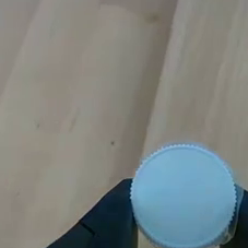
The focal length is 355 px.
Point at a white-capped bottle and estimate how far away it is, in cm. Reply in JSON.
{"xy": [183, 200], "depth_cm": 9.0}
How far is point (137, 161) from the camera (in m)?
0.231
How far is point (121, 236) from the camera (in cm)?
7.4
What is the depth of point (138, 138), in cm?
23.6
